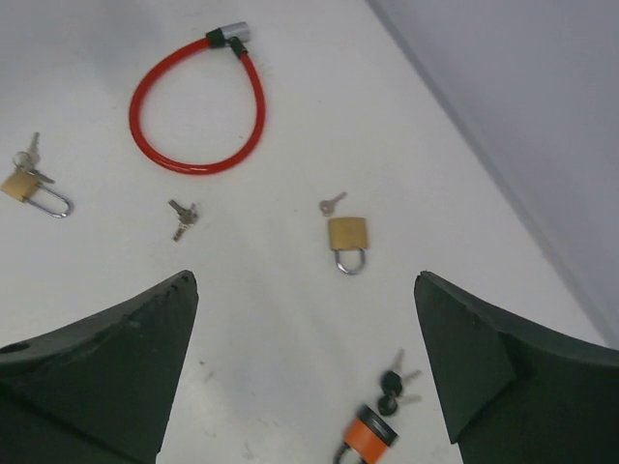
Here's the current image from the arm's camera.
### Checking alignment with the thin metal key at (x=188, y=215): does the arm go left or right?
The answer is left.

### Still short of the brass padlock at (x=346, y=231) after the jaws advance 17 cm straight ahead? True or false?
true

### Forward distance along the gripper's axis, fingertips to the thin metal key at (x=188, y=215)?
Roughly 22.0 cm.

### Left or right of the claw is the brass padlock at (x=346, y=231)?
The answer is right.

